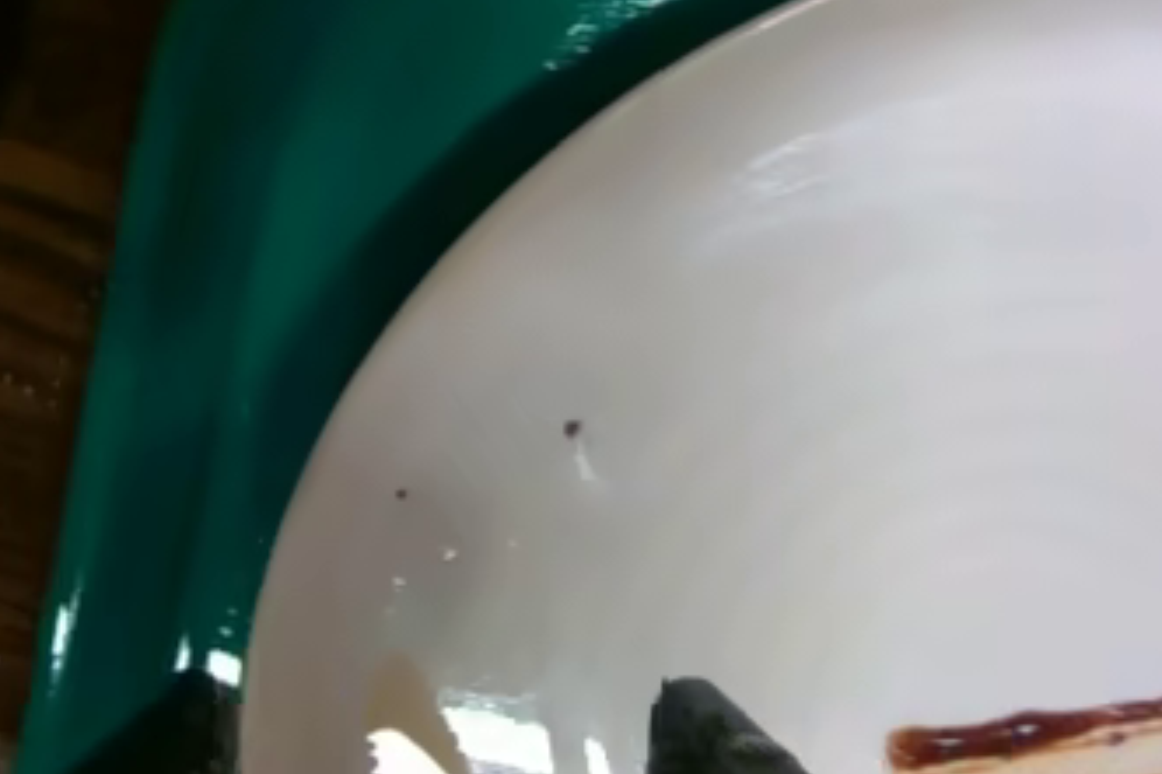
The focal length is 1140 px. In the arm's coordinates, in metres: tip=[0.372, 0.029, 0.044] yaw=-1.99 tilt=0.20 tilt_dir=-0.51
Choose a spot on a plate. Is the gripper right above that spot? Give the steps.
Plate: at (971, 383)
Where the gripper would land: (433, 511)
Gap right in the image: about 0.064 m
Gap up in the image: about 0.016 m
Image right, in the arm's axes = (cos(yaw), sin(yaw)) = (cos(-1.99), sin(-1.99)) = (-0.407, -0.913)
Image up, in the arm's axes = (-sin(yaw), cos(yaw)) = (0.913, -0.407)
Move = gap right * image right + gap up * image up = 0.064 * (-0.407, -0.913) + 0.016 * (0.913, -0.407) = (-0.011, -0.065) m
New position = tip + move = (0.372, 0.029) + (-0.011, -0.065) = (0.361, -0.036) m
Distance to move = sqrt((-0.011)^2 + (-0.065)^2) = 0.066 m
Lined up (within 0.02 m)? 0.066 >= 0.02, so no
